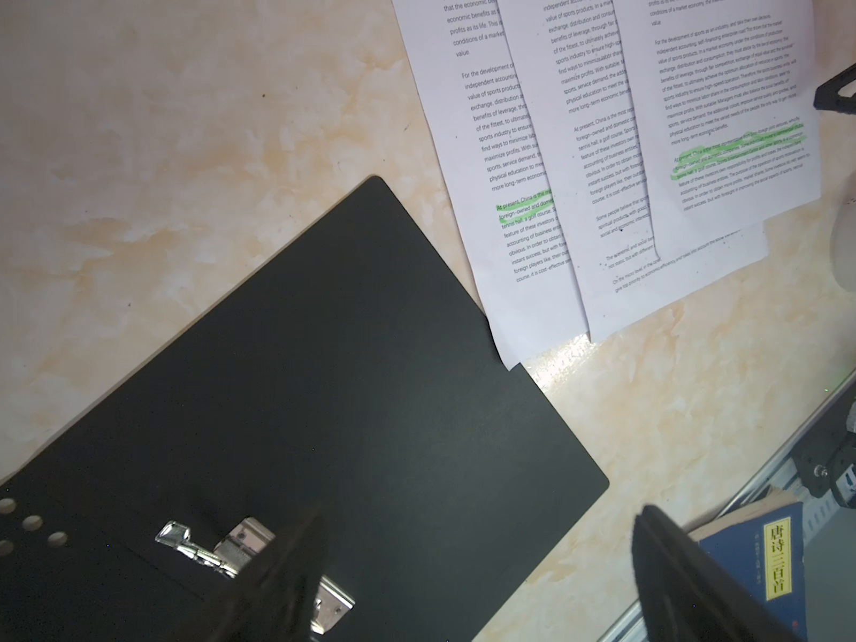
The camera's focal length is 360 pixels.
**How far ahead along the tool axis is the folder located at (x=341, y=362) from the TCP?**
14.4 centimeters

**Give the horizontal offset in the image from the fingertips to the folder located at (x=341, y=362).**
left 9.0 centimeters

